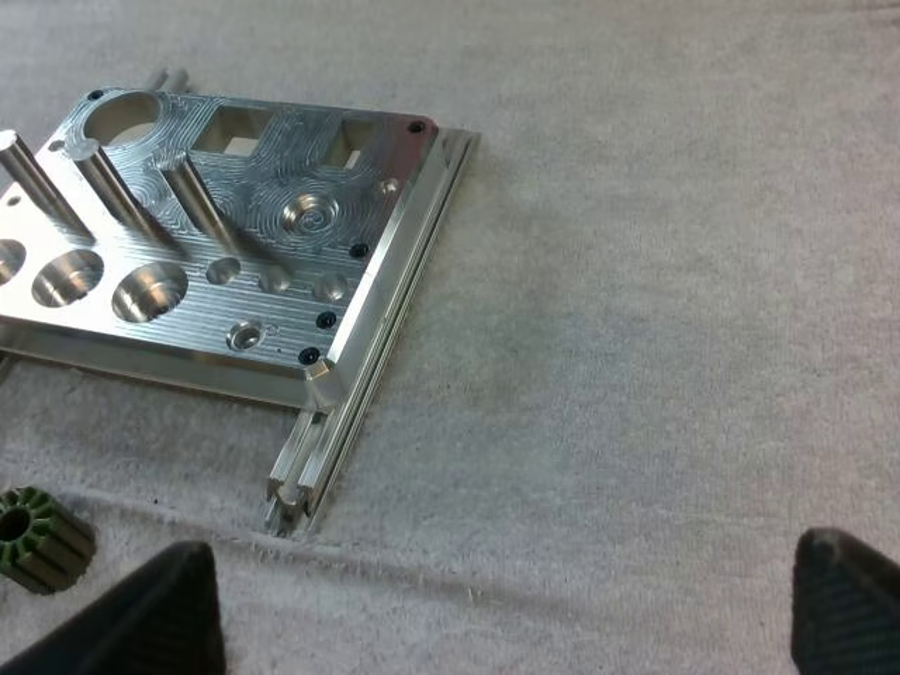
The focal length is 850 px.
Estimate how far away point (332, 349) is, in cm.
40.9
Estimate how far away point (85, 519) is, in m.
0.440
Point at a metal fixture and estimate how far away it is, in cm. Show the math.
Pixel: (248, 267)
Endpoints: (16, 184), (392, 340)
Apparent size = sqrt((392 - 16)^2 + (340 - 184)^2) = 407 px
Actual size: about 22.4 cm
Distance = focal length * actual size / apparent size = 850 * 22.4 / 407 = 46.8 cm
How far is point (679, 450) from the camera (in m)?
0.415
